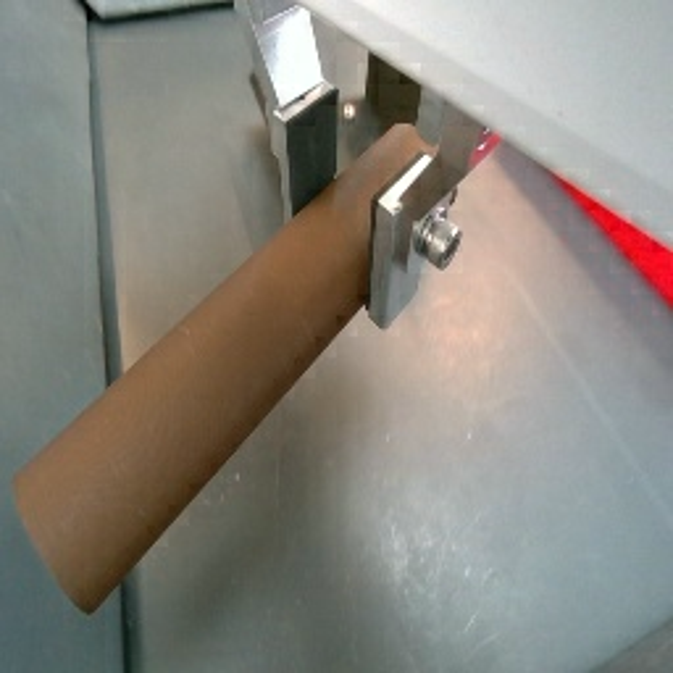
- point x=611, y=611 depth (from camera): 18.0 centimetres
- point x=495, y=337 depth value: 24.7 centimetres
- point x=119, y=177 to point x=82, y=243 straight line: 7.1 centimetres
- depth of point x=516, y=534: 19.3 centimetres
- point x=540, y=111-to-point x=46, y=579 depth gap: 8.8 centimetres
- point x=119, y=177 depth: 29.9 centimetres
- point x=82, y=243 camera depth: 24.5 centimetres
